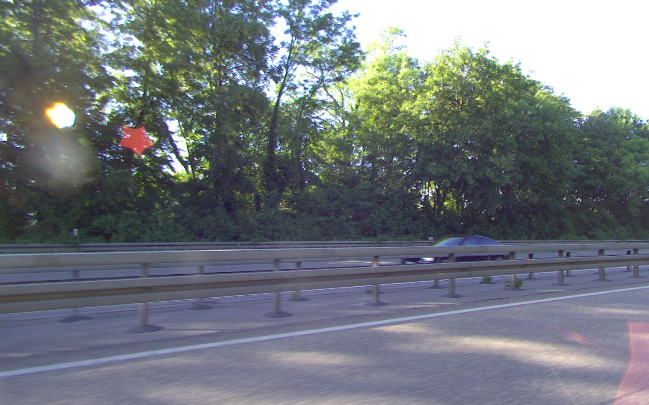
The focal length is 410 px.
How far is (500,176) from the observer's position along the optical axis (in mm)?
27685

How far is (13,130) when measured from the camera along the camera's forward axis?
1850 centimetres

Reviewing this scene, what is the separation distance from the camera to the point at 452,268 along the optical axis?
820 centimetres

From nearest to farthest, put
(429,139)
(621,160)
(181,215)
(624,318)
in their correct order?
(624,318)
(181,215)
(429,139)
(621,160)

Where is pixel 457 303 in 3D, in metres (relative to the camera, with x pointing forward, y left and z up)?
(7.09, -2.35, -1.72)

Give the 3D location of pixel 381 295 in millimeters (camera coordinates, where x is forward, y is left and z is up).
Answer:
(8519, -1202, -1898)

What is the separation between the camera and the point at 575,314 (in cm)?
649

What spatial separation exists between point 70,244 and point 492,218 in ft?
98.3

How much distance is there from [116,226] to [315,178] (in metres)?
13.7

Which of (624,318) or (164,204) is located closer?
(624,318)

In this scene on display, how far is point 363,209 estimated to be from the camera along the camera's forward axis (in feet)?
93.2

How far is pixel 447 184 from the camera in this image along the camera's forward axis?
27.6 meters

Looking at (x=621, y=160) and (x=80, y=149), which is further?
(x=621, y=160)

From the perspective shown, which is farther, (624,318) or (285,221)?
(285,221)

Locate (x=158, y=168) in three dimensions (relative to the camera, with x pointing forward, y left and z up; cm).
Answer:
(2749, 1102, 216)

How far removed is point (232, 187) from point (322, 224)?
6.50 m

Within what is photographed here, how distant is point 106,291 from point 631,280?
1205 cm

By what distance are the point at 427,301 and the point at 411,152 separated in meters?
27.3

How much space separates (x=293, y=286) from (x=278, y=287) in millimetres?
270

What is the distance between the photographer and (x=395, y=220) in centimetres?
2805

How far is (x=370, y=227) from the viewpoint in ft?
89.1

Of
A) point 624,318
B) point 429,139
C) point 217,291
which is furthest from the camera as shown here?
point 429,139

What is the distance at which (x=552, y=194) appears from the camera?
116ft
